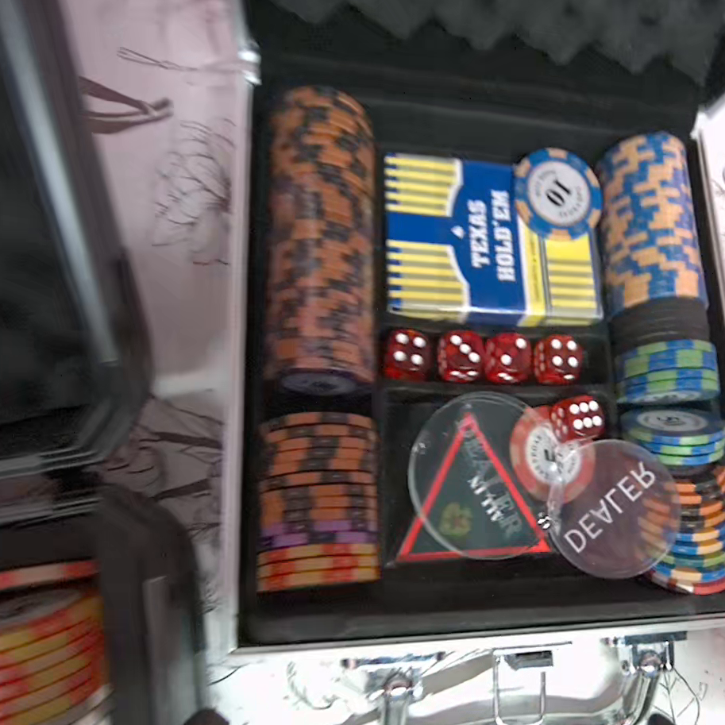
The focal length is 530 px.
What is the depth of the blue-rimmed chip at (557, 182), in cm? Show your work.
Physical size: about 3.7 cm
Edges: (557, 148), (557, 238)
Size in pixels = 238 - 148 = 90 px
Depth = focal length * physical size / size in pixels = 530 * 3.7 / 90 = 21.8 cm
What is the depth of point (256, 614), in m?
0.168
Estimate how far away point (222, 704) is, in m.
0.189
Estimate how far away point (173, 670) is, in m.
0.149
